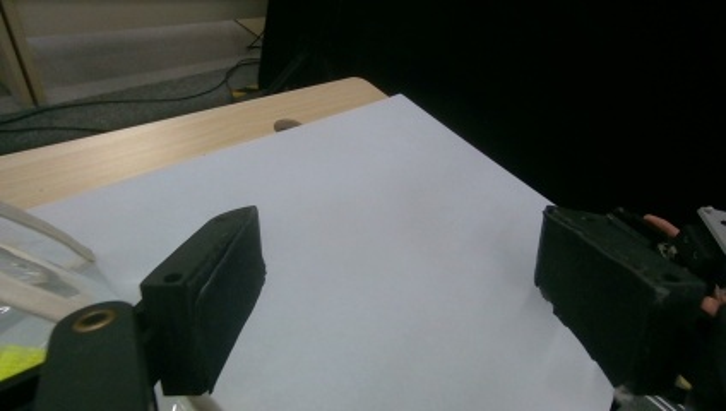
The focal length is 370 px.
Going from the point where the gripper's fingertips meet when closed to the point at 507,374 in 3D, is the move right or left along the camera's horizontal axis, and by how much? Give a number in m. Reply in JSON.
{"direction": "right", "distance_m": 0.133}

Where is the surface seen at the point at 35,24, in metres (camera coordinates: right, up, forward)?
(-1.031, 0.568, 1.160)

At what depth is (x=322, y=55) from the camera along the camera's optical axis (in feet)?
5.136

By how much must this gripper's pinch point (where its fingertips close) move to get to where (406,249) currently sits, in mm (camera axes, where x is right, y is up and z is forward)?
(41, -44, 325)

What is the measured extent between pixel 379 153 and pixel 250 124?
193 mm

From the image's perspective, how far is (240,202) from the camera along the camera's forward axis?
0.408m

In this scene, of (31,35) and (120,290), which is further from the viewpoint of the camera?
(31,35)

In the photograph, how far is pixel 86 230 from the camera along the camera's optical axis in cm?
33.2

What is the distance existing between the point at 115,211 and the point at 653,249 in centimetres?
54.3

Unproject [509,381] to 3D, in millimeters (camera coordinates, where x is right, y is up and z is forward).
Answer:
(142, -171, 360)

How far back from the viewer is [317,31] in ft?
4.937

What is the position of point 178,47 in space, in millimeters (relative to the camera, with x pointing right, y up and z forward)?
(-882, 758, 1761)

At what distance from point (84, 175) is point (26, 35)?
1222 mm

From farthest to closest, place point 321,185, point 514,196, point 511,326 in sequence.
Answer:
point 514,196 → point 321,185 → point 511,326

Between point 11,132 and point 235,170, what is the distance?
1.266 metres

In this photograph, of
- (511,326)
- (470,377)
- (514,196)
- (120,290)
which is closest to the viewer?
(120,290)

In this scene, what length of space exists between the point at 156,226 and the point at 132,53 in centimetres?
166.3

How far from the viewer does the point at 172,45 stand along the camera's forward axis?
1749mm

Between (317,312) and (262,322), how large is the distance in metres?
0.051

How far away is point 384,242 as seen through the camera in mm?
436

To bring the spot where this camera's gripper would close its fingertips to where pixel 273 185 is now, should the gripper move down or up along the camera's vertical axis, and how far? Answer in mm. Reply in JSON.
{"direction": "up", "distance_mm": 31}

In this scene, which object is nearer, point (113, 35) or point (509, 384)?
point (509, 384)

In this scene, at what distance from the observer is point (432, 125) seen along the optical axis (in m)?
0.658

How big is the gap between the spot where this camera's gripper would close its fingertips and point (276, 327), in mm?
249

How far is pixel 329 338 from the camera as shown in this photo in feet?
1.098

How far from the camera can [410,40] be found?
49.18 inches

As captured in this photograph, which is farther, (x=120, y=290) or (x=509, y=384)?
(x=509, y=384)
